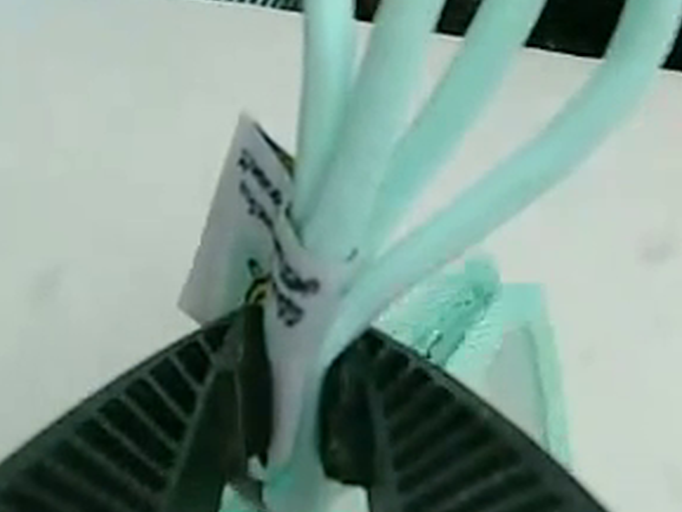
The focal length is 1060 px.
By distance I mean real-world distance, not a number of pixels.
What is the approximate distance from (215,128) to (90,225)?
3.22 inches

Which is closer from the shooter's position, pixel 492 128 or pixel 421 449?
pixel 421 449

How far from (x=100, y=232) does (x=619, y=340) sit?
0.26 meters

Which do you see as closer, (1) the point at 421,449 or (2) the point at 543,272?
(1) the point at 421,449

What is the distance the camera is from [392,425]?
0.12m

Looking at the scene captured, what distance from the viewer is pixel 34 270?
527 mm

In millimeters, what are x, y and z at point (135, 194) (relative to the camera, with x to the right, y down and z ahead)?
(-105, -31, 541)

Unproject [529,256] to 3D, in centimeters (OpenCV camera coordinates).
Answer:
(8.2, 0.0, 46.1)

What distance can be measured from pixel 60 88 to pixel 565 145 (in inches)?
20.16

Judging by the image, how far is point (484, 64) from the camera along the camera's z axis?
0.13 m

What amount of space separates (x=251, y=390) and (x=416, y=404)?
0.02 metres

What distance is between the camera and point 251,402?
131 millimetres

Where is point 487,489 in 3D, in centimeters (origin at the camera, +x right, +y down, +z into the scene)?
(1.4, 2.2, 10.4)

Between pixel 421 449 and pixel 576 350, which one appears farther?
pixel 576 350

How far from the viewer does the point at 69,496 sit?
0.326ft

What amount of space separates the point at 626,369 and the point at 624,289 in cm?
3.7

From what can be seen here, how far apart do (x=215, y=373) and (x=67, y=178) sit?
0.46 metres

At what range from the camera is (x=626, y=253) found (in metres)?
0.45

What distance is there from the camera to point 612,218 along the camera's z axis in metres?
0.46

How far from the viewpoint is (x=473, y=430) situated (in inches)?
4.45

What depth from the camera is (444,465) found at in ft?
0.35
